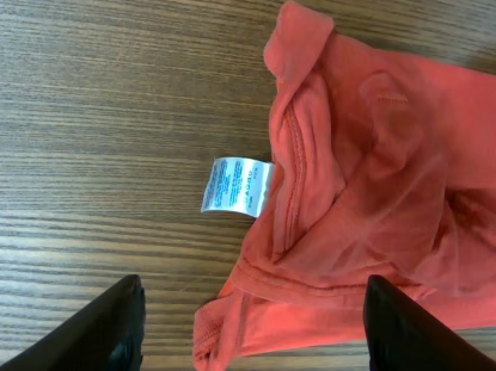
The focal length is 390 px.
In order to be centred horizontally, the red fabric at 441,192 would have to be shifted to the left.
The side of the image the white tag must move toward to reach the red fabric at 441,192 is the right.
